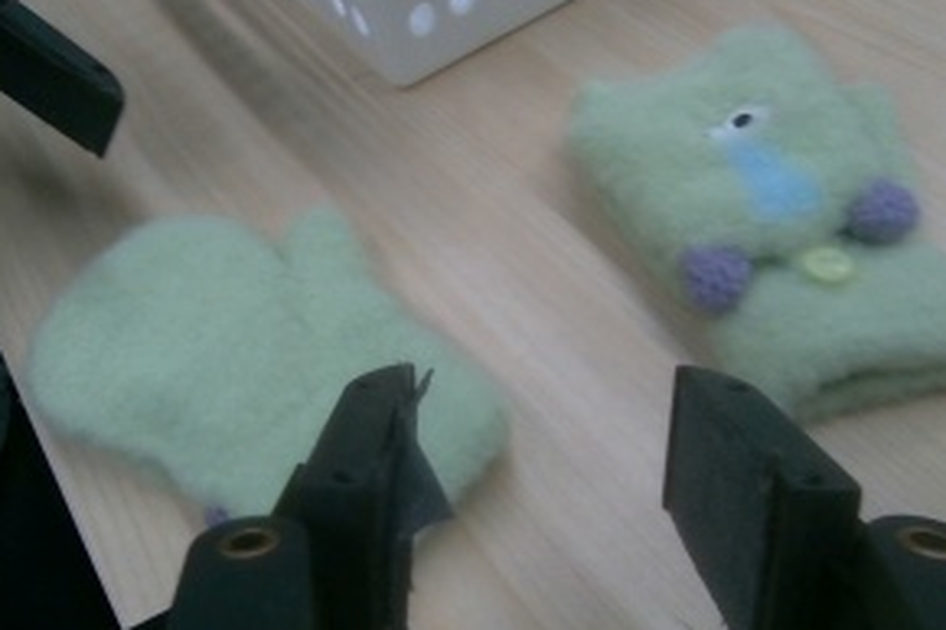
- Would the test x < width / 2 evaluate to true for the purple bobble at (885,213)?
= no
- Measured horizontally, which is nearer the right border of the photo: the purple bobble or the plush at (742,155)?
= the purple bobble
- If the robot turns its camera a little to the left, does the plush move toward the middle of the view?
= no
